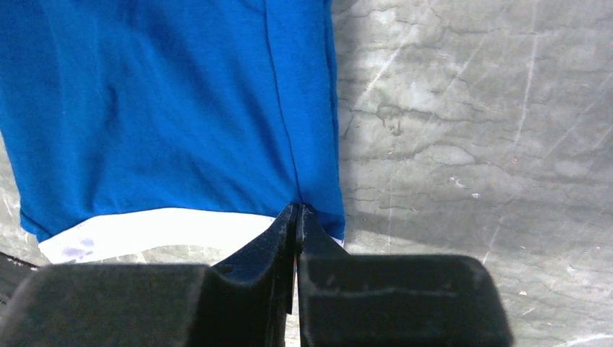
Operator: Give me the range from the camera to pixel (498, 94).
A) 104mm
B) 52mm
C) 208mm
Robot: A
Operator: Give me the range from the camera to pixel (579, 32).
A) 40mm
B) 135mm
C) 90mm
D) 60mm
Robot: C
Operator: Give me the range from the camera to pixel (290, 30).
A) 107mm
B) 199mm
Robot: A
Operator: Give me the range from the camera to pixel (436, 146).
A) 119mm
B) 58mm
Robot: A
Operator: Give me the range from the camera to pixel (538, 218).
A) 62mm
B) 120mm
Robot: B
